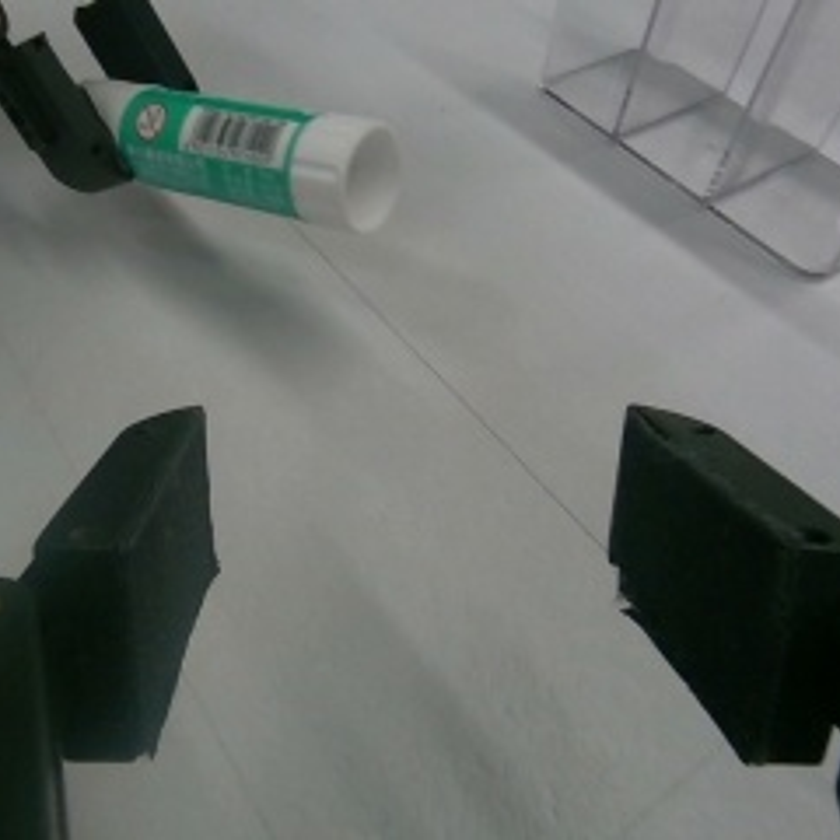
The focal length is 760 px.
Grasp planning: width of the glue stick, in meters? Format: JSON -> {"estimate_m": 0.023}
